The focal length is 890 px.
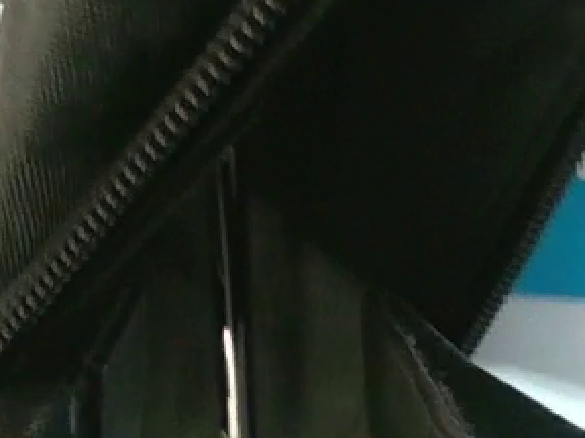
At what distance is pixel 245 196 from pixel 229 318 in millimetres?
24

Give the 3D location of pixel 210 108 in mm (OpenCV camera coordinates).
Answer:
(-10, -13, 107)

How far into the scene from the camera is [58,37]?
116mm

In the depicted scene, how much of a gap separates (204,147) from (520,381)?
7.3cm

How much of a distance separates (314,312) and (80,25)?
6.8cm

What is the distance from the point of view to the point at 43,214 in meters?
0.13

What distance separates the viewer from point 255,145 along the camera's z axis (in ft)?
0.48

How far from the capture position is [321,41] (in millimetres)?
136

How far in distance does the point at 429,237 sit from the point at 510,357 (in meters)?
0.03

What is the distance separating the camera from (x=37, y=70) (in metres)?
0.12

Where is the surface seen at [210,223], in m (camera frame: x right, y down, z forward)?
(-0.014, 0.001, 0.152)

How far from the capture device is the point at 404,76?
0.13 m

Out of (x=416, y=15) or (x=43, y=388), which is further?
(x=416, y=15)

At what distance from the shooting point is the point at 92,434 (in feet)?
0.33

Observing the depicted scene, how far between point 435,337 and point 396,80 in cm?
4.0

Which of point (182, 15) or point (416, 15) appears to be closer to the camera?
point (182, 15)

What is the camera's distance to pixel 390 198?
0.468 feet

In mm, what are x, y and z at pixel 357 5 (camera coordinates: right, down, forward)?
(9, -32, 132)

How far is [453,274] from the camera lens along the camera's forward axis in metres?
0.14

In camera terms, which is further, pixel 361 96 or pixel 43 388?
pixel 361 96
